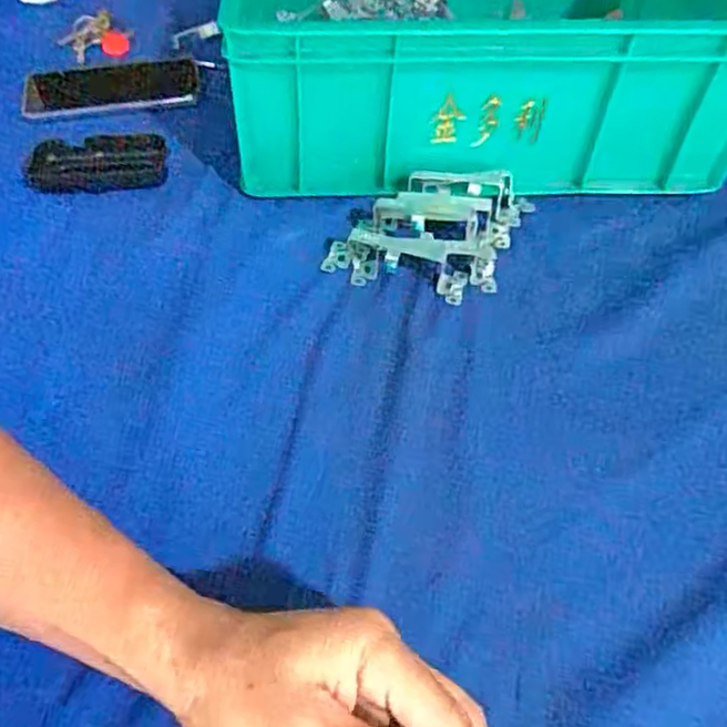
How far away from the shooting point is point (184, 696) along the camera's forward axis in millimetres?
292

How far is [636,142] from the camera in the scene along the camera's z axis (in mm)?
561

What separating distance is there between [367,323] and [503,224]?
134 mm

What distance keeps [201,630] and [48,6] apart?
0.739 meters

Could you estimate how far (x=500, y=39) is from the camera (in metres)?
0.478

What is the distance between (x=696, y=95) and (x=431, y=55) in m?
0.201

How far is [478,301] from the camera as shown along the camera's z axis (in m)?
0.521

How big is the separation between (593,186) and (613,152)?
0.033 meters

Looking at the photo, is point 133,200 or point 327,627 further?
point 133,200

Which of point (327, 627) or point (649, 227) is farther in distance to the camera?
point (649, 227)

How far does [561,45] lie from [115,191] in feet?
1.182

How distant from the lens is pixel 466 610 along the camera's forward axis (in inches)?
16.89

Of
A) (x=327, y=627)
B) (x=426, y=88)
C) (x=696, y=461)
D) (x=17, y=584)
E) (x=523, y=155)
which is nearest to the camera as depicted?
(x=327, y=627)

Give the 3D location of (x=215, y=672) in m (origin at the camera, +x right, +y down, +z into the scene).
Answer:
(-0.059, 0.121, 0.286)

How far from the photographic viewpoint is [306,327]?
542mm

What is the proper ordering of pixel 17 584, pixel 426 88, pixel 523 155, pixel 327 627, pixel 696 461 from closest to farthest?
pixel 327 627 < pixel 17 584 < pixel 696 461 < pixel 426 88 < pixel 523 155

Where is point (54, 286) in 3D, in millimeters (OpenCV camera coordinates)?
(-242, -61, 543)

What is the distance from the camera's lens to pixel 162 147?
1.965ft

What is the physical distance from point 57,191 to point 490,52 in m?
0.358

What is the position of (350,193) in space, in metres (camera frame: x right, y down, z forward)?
(-0.011, -0.140, 0.576)

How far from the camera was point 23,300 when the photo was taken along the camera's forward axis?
0.533 meters

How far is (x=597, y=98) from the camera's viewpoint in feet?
1.718
